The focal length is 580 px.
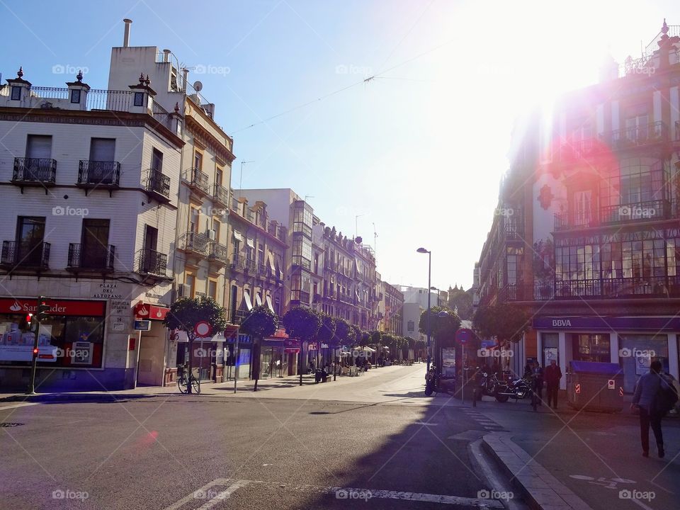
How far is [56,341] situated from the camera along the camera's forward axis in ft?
82.7

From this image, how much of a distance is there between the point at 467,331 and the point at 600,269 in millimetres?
9976

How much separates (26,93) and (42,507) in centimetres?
2654

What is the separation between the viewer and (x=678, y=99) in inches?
1137

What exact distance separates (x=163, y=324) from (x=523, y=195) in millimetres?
21324

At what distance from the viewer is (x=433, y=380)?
1091 inches

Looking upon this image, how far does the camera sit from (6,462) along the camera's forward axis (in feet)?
26.8

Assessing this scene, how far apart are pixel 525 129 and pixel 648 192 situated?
9906mm

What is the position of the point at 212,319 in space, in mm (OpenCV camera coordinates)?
(-5755, 2901, 26234)

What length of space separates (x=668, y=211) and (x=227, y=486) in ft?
90.4

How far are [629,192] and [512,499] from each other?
86.8ft

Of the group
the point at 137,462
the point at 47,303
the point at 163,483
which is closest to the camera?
the point at 163,483

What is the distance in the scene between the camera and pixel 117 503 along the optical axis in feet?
20.3

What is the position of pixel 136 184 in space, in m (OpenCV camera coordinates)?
(-9.22, -3.19, 26.25)

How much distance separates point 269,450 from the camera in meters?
9.68

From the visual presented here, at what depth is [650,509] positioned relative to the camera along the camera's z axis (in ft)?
21.1

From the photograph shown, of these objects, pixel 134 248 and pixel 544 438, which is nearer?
pixel 544 438

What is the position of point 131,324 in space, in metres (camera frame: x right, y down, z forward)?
(-9.22, 3.08, 25.61)

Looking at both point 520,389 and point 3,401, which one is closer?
point 3,401

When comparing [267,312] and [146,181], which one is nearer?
[146,181]

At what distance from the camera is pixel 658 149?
28.5m

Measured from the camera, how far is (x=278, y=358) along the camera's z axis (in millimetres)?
45688

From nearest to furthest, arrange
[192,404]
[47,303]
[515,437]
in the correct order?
[515,437], [192,404], [47,303]
